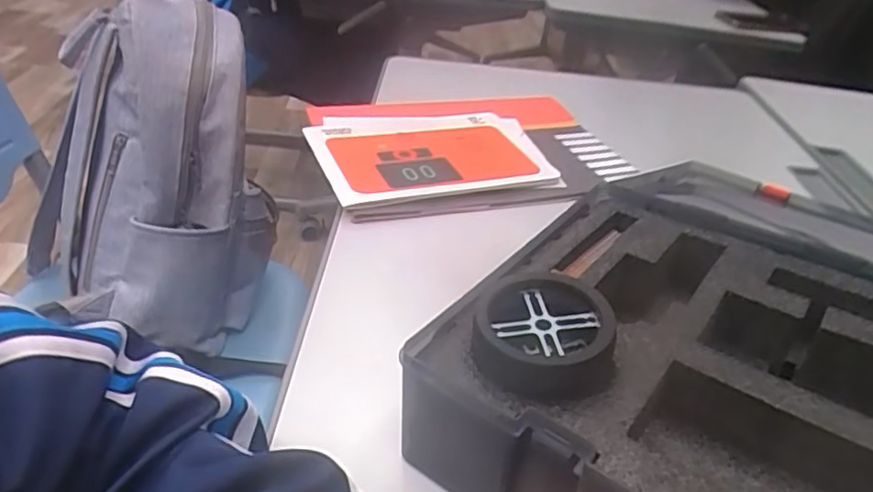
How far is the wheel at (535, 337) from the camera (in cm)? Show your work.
Edges: (471, 336), (616, 336)
Physical span ≈ 6.8 cm
Span in the image = 616 - 471 = 145 px
Focal length ≈ 630 px
Distance from the camera = focal length * physical span / span in the image = 630 * 6.8 / 145 = 29.5 cm
